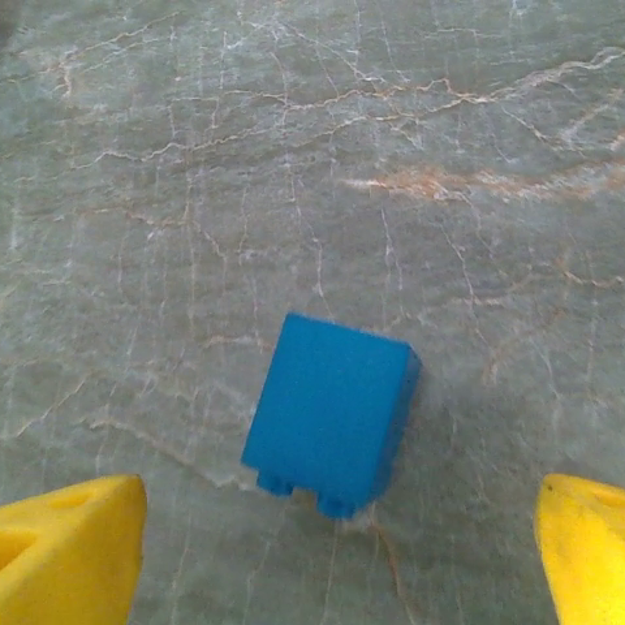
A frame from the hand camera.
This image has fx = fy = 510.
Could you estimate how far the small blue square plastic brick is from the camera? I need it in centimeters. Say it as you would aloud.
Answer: Twelve centimetres
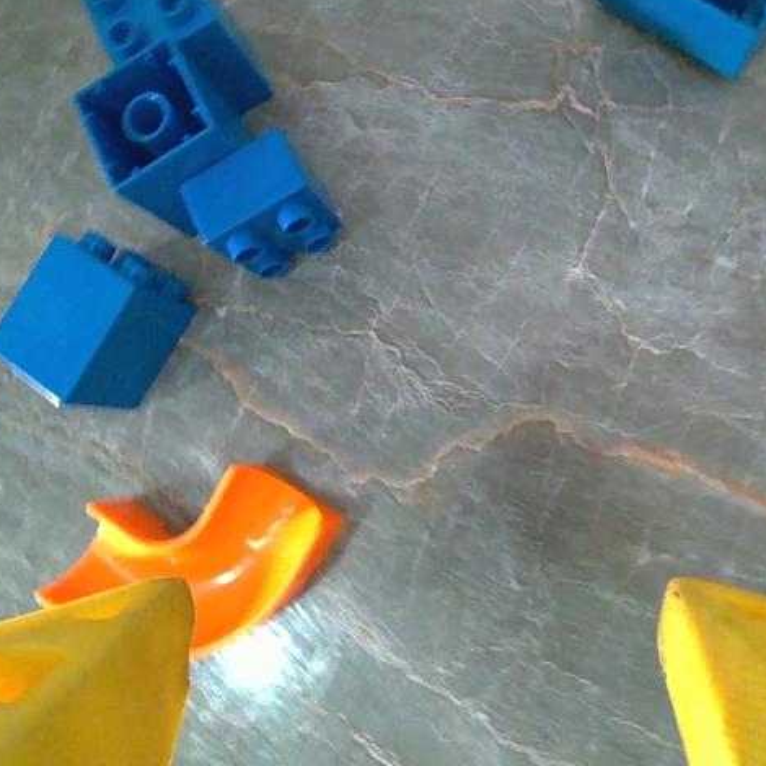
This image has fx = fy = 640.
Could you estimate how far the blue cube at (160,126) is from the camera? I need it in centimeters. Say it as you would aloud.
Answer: Seventeen centimetres
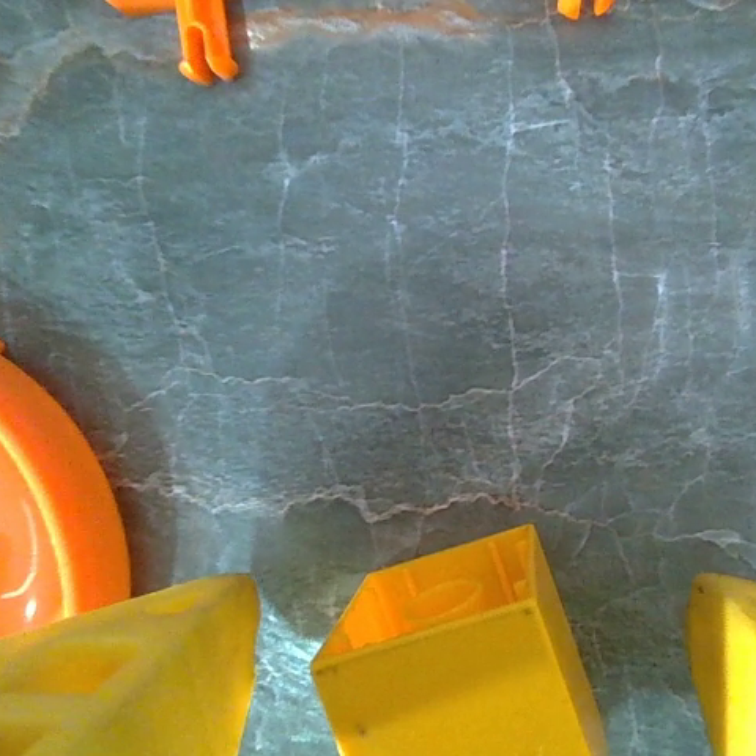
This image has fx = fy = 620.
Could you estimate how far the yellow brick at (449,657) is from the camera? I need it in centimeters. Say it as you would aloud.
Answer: Eight centimetres
